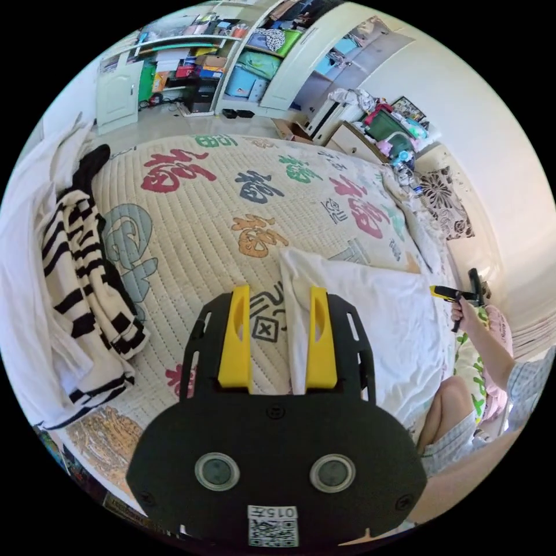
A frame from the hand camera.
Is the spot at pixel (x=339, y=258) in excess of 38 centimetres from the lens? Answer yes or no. no
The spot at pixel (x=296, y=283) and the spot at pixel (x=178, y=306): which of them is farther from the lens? spot at pixel (x=296, y=283)
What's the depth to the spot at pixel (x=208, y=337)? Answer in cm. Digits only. 7.7
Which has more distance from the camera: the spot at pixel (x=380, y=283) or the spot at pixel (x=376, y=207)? spot at pixel (x=376, y=207)
